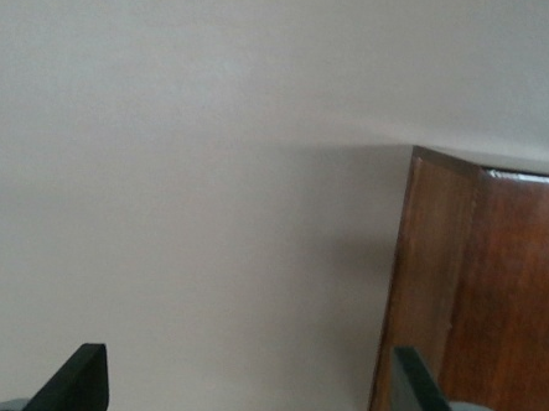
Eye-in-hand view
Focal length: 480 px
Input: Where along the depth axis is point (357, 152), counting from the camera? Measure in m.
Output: 0.529 m
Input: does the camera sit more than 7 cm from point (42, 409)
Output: yes
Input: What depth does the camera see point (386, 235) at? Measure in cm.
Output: 54.4 cm
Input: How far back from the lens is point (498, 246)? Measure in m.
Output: 0.324 m
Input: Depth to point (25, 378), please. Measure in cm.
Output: 61.3 cm
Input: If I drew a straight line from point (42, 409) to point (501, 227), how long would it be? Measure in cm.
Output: 29.4 cm
